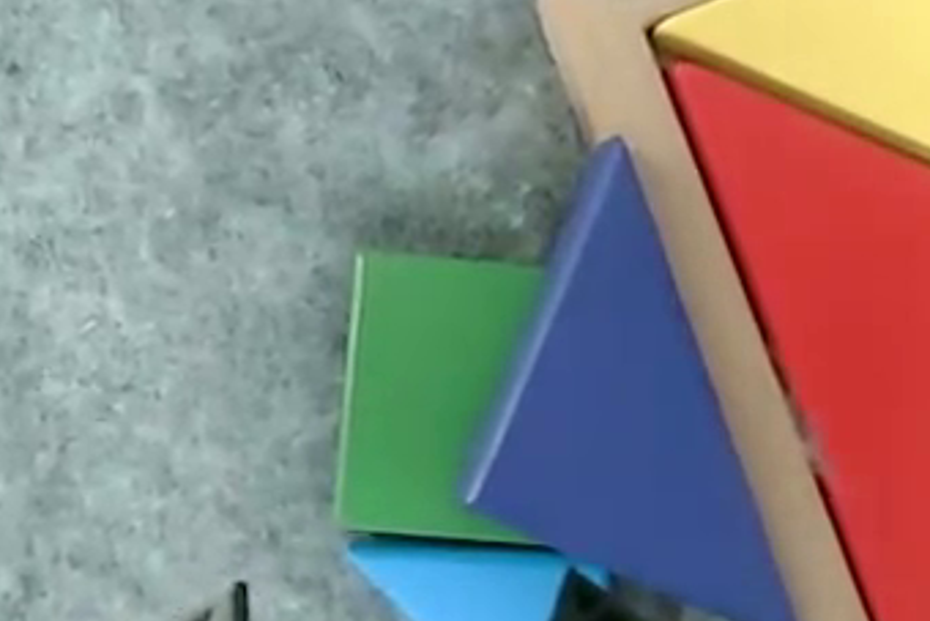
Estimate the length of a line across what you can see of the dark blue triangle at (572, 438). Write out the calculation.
True size ≈ 3.1 cm
Edges: (465, 477), (712, 389)
Size in the image = sqrt((712 - 465)^2 + (477 - 389)^2) = 262 px
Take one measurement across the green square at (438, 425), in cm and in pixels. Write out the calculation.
True size ≈ 3.4 cm
Edges: (431, 534), (451, 259)
Size in the image = sqrt((451 - 431)^2 + (534 - 259)^2) = 276 px
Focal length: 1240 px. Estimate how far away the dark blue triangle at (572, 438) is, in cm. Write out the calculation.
Depth = focal length * true size / size in the image = 1240 * 3.1 / 262 = 14.7 cm
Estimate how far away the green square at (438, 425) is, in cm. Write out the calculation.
Depth = focal length * true size / size in the image = 1240 * 3.4 / 276 = 15.3 cm
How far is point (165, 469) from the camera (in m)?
0.169
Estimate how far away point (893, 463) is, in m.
0.150
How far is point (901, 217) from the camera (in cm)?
14.9
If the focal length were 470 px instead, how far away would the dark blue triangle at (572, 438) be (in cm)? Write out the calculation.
Depth = focal length * true size / size in the image = 470 * 3.1 / 262 = 5.6 cm
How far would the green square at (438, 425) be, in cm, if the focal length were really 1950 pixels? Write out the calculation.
Depth = focal length * true size / size in the image = 1950 * 3.4 / 276 = 24.0 cm
